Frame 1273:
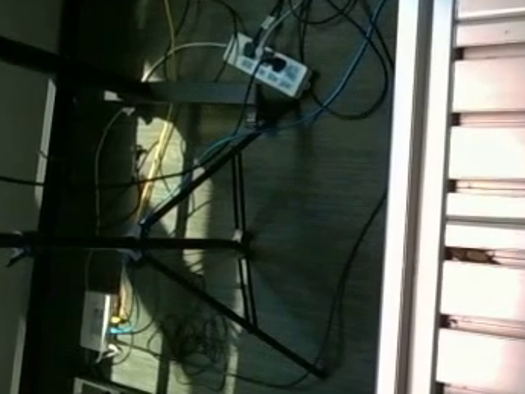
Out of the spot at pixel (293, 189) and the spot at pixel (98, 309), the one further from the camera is the spot at pixel (98, 309).
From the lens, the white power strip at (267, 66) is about 1.24 meters away.
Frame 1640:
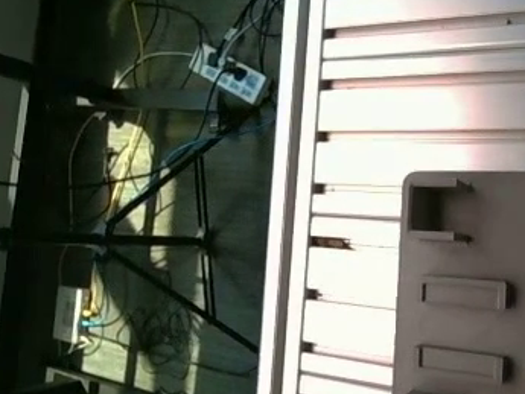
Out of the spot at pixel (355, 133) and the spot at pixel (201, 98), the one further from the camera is the spot at pixel (201, 98).
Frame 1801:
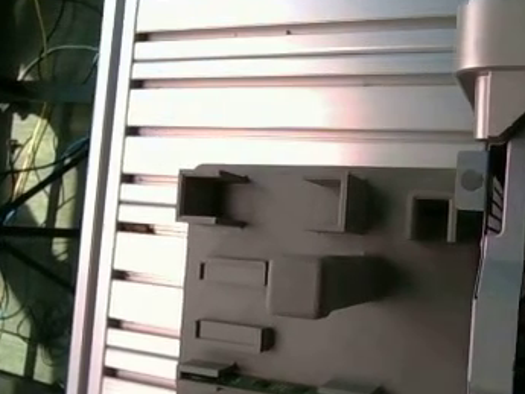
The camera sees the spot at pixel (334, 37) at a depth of 0.41 meters.
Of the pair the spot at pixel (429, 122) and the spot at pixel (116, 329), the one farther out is the spot at pixel (116, 329).
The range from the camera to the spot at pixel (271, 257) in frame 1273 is 1.21 meters.
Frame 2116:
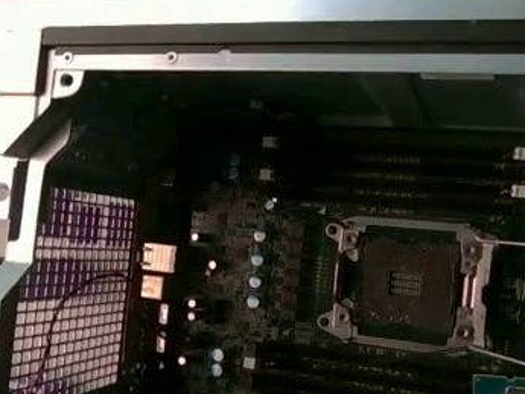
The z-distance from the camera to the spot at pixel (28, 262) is 0.25 meters.
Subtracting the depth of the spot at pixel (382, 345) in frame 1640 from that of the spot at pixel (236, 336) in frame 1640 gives 0.86 meters.
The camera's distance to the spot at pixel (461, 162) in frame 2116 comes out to 0.28 meters.
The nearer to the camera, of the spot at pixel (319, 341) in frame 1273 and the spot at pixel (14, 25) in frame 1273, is the spot at pixel (319, 341) in frame 1273.
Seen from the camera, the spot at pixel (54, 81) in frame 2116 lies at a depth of 0.24 meters.
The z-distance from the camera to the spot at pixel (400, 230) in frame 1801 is 0.36 meters.
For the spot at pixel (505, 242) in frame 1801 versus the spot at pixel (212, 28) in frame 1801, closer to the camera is the spot at pixel (505, 242) in frame 1801.
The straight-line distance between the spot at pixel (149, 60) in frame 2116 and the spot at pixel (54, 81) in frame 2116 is 0.04 meters.
